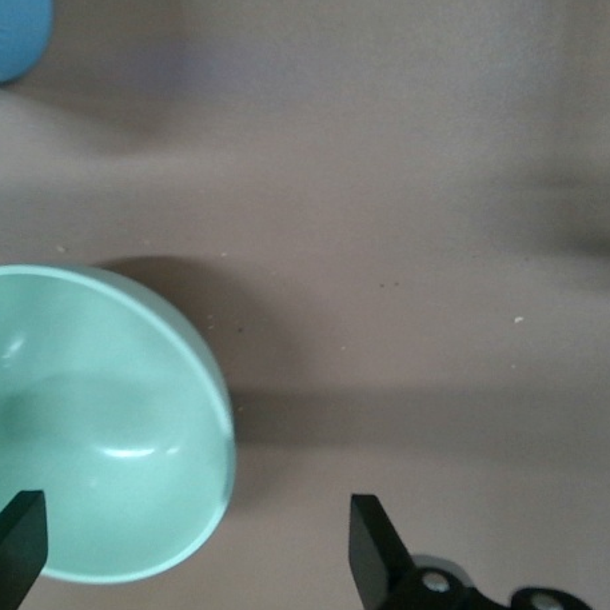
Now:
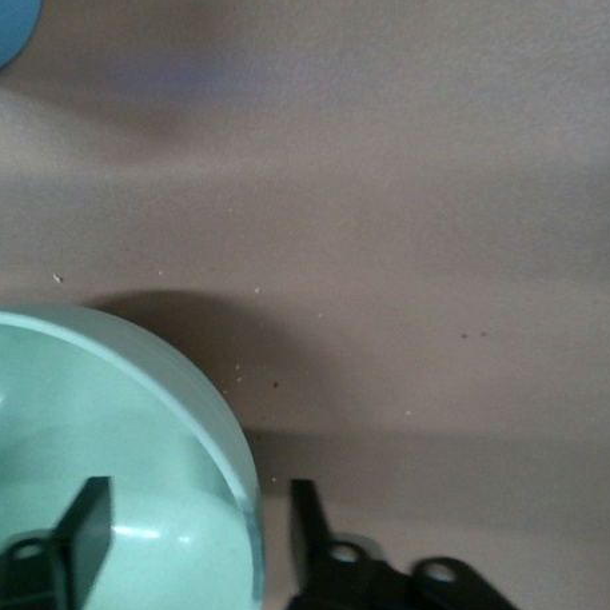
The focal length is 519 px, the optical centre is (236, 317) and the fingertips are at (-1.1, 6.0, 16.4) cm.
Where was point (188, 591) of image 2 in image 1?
[175, 495]
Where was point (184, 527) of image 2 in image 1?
[171, 447]
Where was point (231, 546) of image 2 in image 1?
[208, 459]
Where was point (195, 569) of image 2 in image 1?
[179, 482]
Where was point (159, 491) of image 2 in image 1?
[149, 421]
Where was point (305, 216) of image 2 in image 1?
[260, 196]
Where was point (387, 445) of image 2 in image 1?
[327, 375]
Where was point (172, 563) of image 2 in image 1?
[161, 480]
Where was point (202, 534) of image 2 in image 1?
[185, 451]
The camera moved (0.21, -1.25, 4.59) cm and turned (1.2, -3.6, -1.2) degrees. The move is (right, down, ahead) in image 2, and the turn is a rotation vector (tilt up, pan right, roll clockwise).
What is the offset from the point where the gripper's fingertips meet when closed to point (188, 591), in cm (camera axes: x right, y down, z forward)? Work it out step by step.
Same point in image 1: (175, 495)
Lens distortion: small
Corrected for the turn = (175, 495) rotated by (-1.2, 3.6, 1.2) degrees = (204, 505)
Parallax in y = 505 - 591 = -86 px
Pixels from centre = 505 - 317 = 188 px
Depth = (focal length · move down - pixels from centre · move ahead) / parallax = (519 · (-1.25) - 188 · 4.59) / (-86) = (-648.75 - 862.92) / (-86) = -1511.67 / (-86) = 17.6 cm
Right of the camera = (x - centre x) · depth / focal length = (188 - 236) · 17.6 / 519 = -1.6 cm
Down from the camera = (y - centre y) · depth / focal length = (591 - 317) · 17.6 / 519 = 9.3 cm
From the fingertips = (right, down, depth) - fingertips = (-1.6, 9.3, 17.6) - (-1.1, 6.0, 16.4) = (-0.5, 3.3, 1.2) cm
Would the fingertips close on that exact spot? no
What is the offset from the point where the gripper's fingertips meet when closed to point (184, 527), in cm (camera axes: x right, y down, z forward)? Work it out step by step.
Same point in image 1: (171, 447)
Lens distortion: small
Corrected for the turn = (171, 447) rotated by (-1.2, 3.6, 1.2) degrees = (201, 457)
Parallax in y = 457 - 527 = -70 px
Pixels from centre = 457 - 317 = 140 px
Depth = (focal length · move down - pixels from centre · move ahead) / parallax = (519 · (-1.25) - 140 · 4.59) / (-70) = (-648.75 - 642.6) / (-70) = -1291.35 / (-70) = 18.4 cm
Right of the camera = (x - centre x) · depth / focal length = (184 - 236) · 18.4 / 519 = -1.8 cm
Down from the camera = (y - centre y) · depth / focal length = (527 - 317) · 18.4 / 519 = 7.4 cm
From the fingertips = (right, down, depth) - fingertips = (-1.8, 7.4, 18.4) - (-1.1, 6.0, 16.4) = (-0.7, 1.4, 2.0) cm
Would the fingertips close on that exact spot? no
